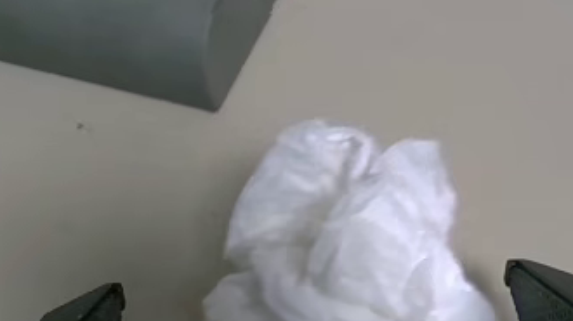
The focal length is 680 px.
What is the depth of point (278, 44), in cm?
17.6
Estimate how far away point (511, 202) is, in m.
0.15
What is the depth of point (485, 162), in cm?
15.6
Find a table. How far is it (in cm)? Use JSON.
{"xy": [549, 56], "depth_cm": 17.0}
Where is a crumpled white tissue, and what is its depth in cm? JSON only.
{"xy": [339, 273], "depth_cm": 11.7}
